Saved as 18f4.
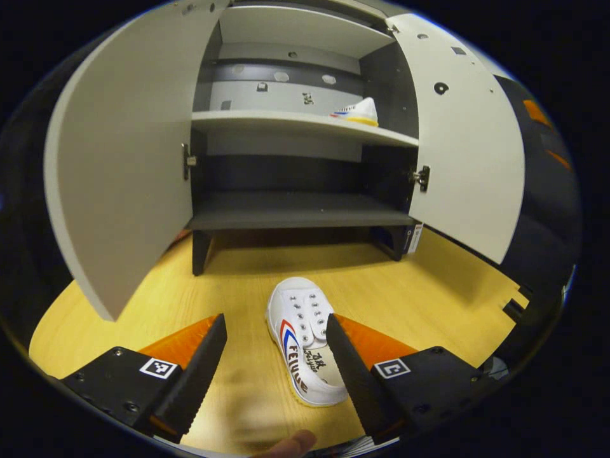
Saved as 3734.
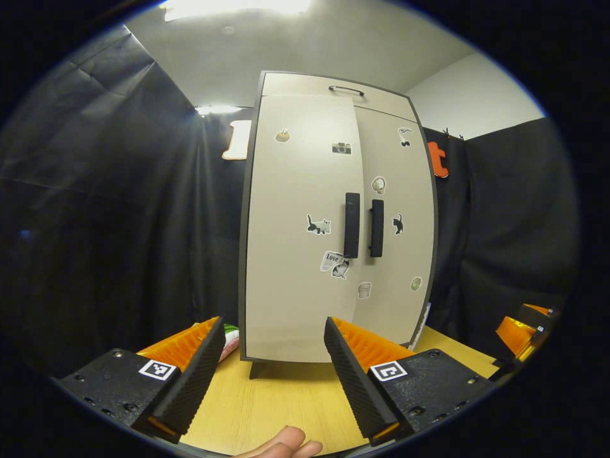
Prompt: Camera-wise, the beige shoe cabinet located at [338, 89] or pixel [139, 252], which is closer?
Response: the beige shoe cabinet located at [338, 89]

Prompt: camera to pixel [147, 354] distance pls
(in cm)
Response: about 6.2 cm

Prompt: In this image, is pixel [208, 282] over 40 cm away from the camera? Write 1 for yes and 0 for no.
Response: 1

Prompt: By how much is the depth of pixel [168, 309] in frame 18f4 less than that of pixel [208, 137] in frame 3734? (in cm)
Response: 78.0 cm

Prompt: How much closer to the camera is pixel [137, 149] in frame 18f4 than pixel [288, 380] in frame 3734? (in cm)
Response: 33.9 cm

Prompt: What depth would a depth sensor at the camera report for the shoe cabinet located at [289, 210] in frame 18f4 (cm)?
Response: about 36.3 cm

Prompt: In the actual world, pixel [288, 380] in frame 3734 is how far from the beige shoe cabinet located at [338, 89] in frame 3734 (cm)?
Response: about 103.2 cm

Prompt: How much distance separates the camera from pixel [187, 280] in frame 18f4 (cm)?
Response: about 30.7 cm

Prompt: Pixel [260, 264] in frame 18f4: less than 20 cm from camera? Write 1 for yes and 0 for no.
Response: 0

